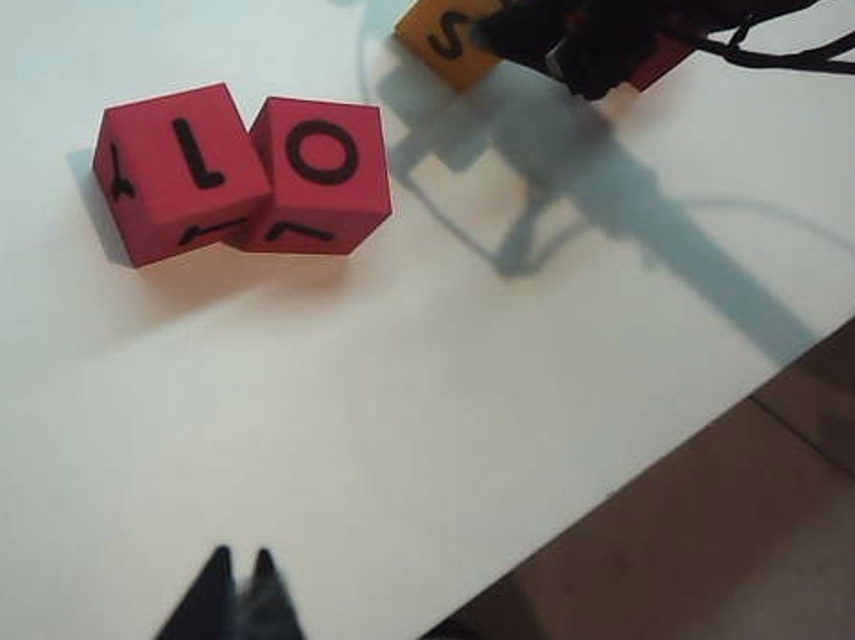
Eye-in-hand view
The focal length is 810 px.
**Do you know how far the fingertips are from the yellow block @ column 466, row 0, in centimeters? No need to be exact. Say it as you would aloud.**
Thirty-four centimetres.

